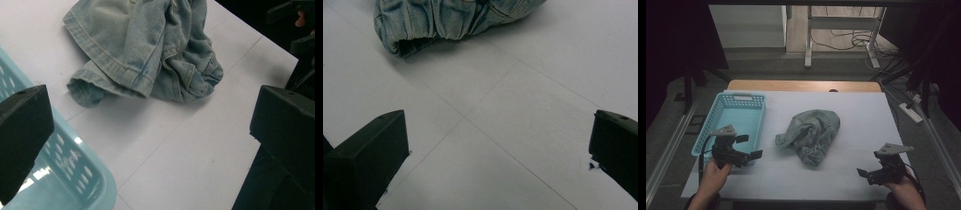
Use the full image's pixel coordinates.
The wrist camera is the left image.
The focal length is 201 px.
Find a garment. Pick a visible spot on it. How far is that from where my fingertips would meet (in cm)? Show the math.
Where the fingertips would meet: at (147, 101), depth ≈ 10.8 cm
Garment: at (146, 55), depth ≈ 20.5 cm
Ahead = object depth - fingertip depth = 20.5 - 10.8 = 9.7 cm
Right of the fingertips ≈ 0.3 cm
Down from the fingertips ≈ -5.2 cm
Distance = √(ahead² + right² + down²) = √(9.7² + 0.3² + (-5.2)²) = 11.0 cm
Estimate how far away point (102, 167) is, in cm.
12.4
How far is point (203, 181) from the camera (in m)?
0.236
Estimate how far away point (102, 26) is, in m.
0.250
